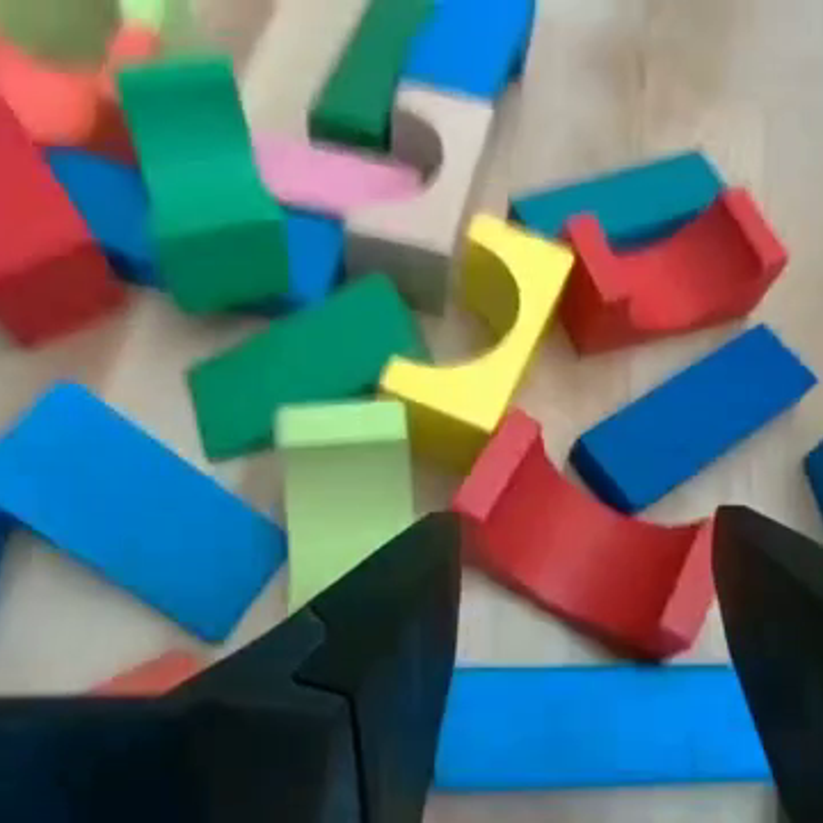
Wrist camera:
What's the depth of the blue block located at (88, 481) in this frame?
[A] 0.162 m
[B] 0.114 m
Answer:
[A]
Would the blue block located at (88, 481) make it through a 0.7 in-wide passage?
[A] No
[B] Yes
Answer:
[A]
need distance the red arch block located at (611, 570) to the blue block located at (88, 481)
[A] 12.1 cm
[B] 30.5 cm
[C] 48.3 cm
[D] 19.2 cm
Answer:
[A]
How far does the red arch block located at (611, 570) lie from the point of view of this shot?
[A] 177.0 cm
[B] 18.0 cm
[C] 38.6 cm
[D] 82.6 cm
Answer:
[B]
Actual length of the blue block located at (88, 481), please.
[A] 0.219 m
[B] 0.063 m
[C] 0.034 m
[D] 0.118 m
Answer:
[B]
